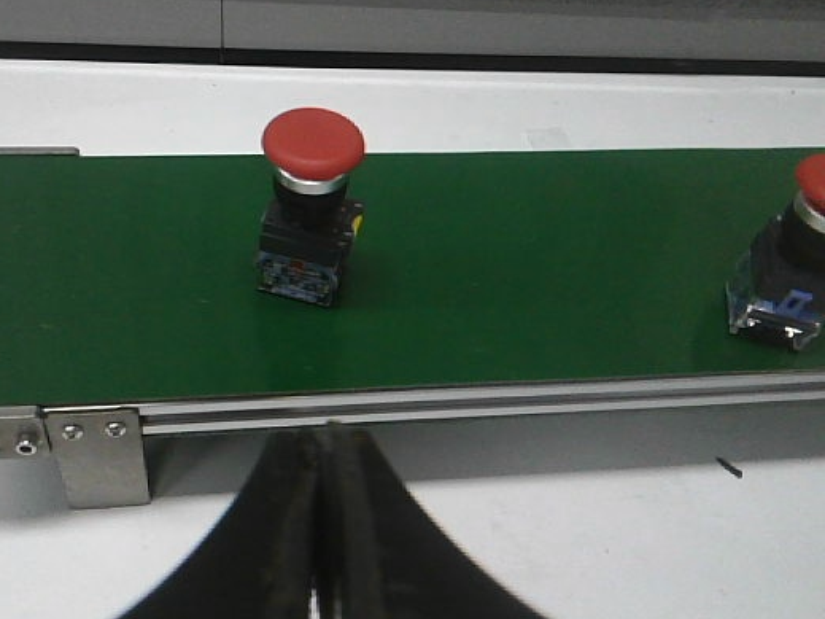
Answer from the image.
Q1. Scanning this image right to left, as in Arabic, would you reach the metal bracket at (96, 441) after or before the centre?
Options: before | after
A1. after

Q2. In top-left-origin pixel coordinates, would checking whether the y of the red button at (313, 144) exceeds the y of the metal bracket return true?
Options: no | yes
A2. no

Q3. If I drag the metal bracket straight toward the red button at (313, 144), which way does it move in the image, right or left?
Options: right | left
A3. right

